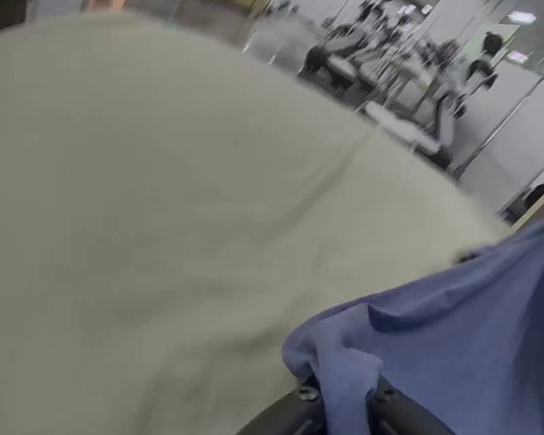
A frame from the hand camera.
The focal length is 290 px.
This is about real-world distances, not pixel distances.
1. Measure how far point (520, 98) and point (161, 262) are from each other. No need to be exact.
Roughly 389 centimetres.
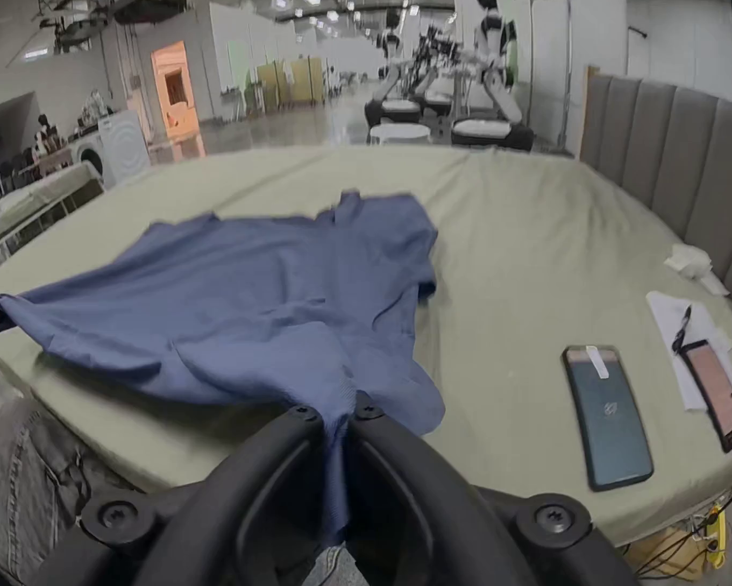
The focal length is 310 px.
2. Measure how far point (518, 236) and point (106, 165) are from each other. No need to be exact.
Roughly 310 centimetres.
